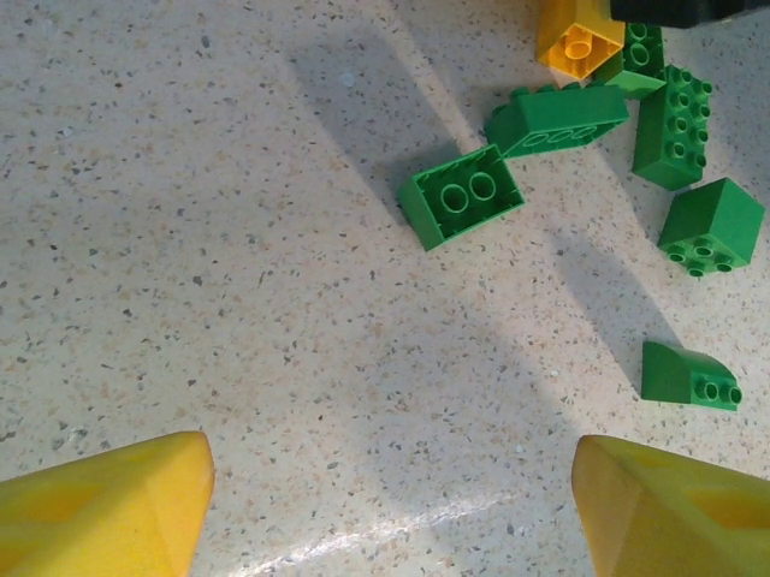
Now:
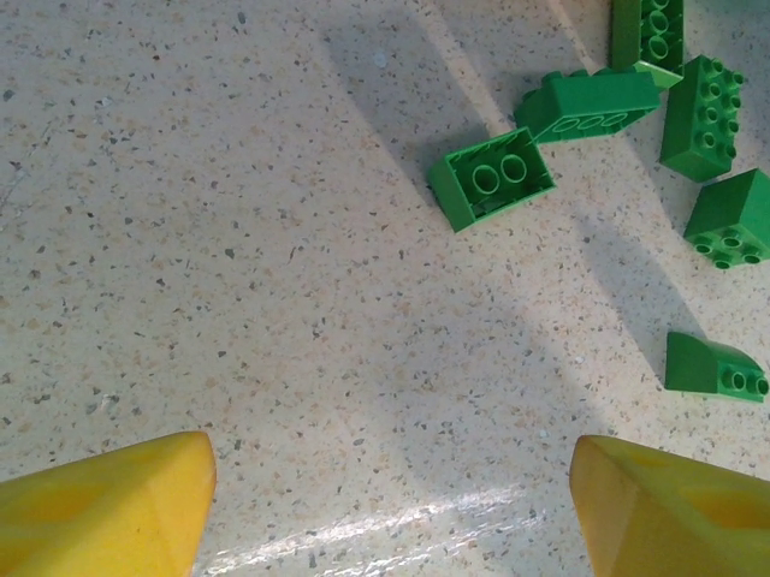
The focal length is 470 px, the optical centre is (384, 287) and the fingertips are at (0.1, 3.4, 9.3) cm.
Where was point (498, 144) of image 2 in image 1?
[467, 162]
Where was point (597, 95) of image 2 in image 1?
[565, 110]
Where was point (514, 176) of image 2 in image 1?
[483, 194]
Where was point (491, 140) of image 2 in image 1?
[460, 157]
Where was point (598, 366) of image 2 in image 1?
[574, 378]
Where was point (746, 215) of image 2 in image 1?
[716, 224]
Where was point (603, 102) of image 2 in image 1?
[572, 116]
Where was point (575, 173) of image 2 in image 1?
[547, 186]
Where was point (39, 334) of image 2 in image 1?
[2, 371]
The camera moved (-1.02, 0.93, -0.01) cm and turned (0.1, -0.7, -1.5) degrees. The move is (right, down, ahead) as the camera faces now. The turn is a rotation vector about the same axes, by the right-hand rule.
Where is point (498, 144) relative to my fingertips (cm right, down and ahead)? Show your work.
Match in image 1: (467, 162)
Lens distortion: small
Corrected for the turn = (467, 162) rotated by (-0.1, 0.7, 1.5) degrees = (476, 165)
Parallax in x = 476 - 498 = -22 px
Pixels from centre = 476 - 384 = 92 px
Depth = (focal length * move right - pixels from centre * move ahead) / parallax = (470 * (-1.02) - 92 * (-0.01)) / (-22) = (-479.4 - (-0.92)) / (-22) = -478.48 / (-22) = 21.7 cm
Right of the camera = (x - centre x) * depth / focal length = (498 - 384) * 21.7 / 470 = 5.3 cm
Down from the camera = (y - centre y) * depth / focal length = (144 - 287) * 21.7 / 470 = -6.6 cm
Offset = (right, down, depth) - fingertips = (5.3, -6.6, 21.7) - (0.1, 3.4, 9.3) = (5.2, -10.0, 12.4) cm
Between the fingers? no
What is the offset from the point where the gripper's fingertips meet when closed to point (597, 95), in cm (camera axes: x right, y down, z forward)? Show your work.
Match in image 1: (565, 110)
Lens distortion: small
Corrected for the turn = (565, 110) rotated by (-0.1, 0.7, 1.5) degrees = (576, 115)
Parallax in x = 576 - 597 = -21 px
Pixels from centre = 576 - 384 = 192 px
Depth = (focal length * move right - pixels from centre * move ahead) / parallax = (470 * (-1.02) - 192 * (-0.01)) / (-21) = (-479.4 - (-1.92)) / (-21) = -477.48 / (-21) = 22.7 cm
Right of the camera ~ 10.4 cm
Down from the camera ~ -9.4 cm
Offset = (right, down, depth) - fingertips = (10.4, -9.4, 22.7) - (0.1, 3.4, 9.3) = (10.3, -12.8, 13.4) cm
Between the fingers? no
